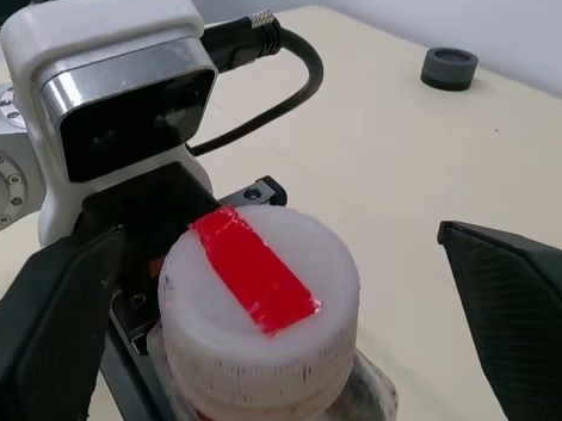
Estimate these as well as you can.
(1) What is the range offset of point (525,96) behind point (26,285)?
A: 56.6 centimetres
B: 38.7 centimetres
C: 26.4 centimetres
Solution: A
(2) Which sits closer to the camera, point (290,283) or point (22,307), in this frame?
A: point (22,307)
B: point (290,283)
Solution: A
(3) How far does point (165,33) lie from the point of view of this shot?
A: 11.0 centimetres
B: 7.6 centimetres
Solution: A
